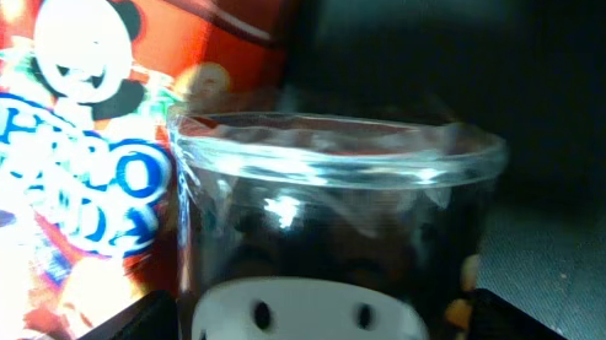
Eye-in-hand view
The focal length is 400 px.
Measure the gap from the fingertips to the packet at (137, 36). approximately 7.9 cm
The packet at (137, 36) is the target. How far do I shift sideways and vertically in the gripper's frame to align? 4.2 cm left, 6.2 cm up
